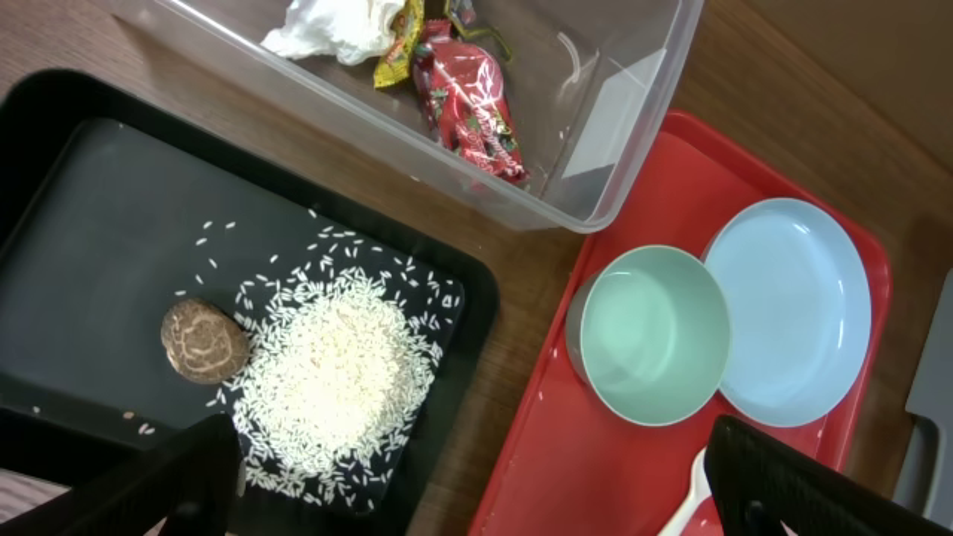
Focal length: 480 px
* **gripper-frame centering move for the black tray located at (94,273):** Left by 8.4 inches / down by 1.8 inches.
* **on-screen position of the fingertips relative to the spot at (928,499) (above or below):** Above.
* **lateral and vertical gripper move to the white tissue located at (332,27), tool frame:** Left by 3.4 inches / up by 3.0 inches.
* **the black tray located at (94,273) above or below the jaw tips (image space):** Above.
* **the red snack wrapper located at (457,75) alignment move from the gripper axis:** Left by 0.5 inches / up by 1.9 inches.
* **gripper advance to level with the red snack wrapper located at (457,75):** 9.9 inches.
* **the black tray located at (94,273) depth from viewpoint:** 10.5 inches.
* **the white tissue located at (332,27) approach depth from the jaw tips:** 9.8 inches.
